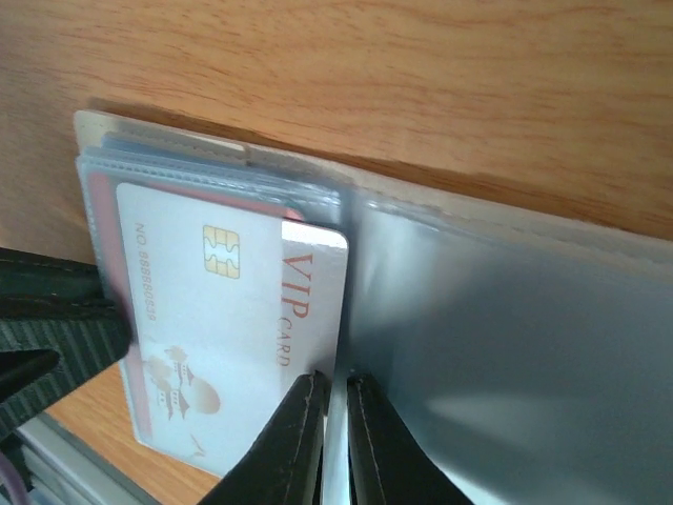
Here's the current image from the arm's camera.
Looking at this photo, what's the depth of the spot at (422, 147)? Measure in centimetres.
7 centimetres from the camera.
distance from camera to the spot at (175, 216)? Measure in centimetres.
Roughly 9 centimetres.
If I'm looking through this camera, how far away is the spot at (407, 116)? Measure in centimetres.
7 centimetres, roughly.
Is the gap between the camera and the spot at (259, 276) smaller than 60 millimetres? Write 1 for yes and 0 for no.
0
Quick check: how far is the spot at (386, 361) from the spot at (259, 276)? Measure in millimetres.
Just about 32 millimetres.
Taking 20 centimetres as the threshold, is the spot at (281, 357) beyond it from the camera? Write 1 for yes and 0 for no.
0
